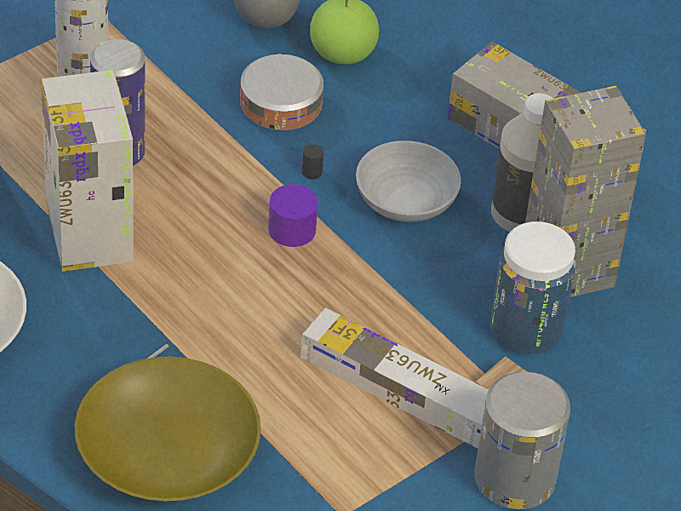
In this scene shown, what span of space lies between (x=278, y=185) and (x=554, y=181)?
12.36 inches

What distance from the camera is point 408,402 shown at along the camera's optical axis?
2.256 meters

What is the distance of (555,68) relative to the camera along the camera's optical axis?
2604 mm

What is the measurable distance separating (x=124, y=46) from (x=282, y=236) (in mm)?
239

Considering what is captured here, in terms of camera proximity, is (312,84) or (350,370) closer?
(350,370)

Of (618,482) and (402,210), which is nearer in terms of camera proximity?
(618,482)

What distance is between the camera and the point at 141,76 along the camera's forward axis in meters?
2.385

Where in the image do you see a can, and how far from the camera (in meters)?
(522, 439), 2.123 meters

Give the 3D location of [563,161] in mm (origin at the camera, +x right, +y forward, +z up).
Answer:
(204, 2251, 86)

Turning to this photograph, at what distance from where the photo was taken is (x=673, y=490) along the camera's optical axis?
7.294ft

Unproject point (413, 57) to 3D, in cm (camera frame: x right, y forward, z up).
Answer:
(7.7, 260.3, 20.9)

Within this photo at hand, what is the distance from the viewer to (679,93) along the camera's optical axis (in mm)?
2589

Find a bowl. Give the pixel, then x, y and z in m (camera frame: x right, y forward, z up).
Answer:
(408, 180), at (0.068, 2.470, 0.075)

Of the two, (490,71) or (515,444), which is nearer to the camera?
(515,444)

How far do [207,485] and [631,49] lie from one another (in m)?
0.753

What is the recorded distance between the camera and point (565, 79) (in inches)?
102.08

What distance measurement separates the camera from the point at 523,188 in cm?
238.7

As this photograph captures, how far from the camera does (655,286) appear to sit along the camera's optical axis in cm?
239.5

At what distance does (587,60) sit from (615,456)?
0.536 m
